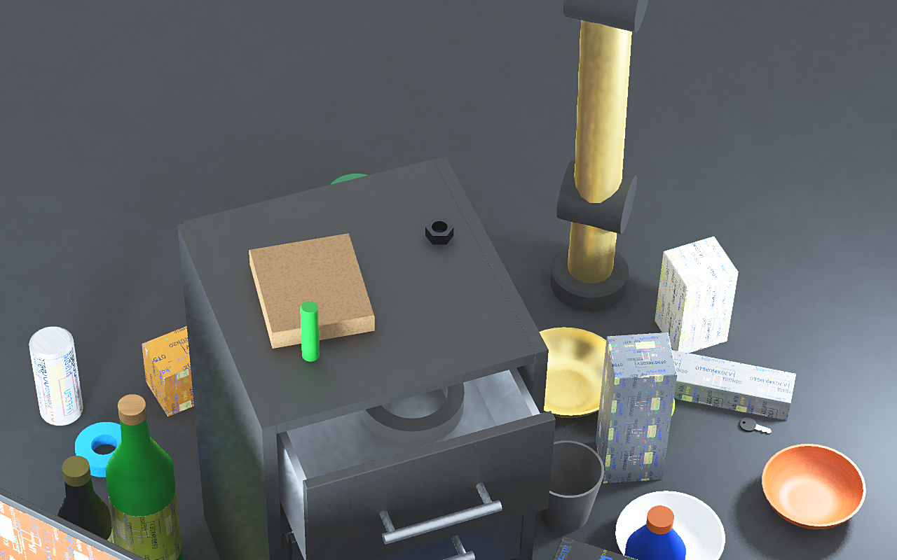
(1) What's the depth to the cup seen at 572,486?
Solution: 287 cm.
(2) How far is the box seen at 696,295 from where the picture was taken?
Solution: 296 cm.
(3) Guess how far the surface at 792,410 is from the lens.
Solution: 298 cm.
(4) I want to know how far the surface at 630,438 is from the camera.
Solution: 284 cm.
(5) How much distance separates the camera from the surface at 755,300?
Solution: 311 cm.
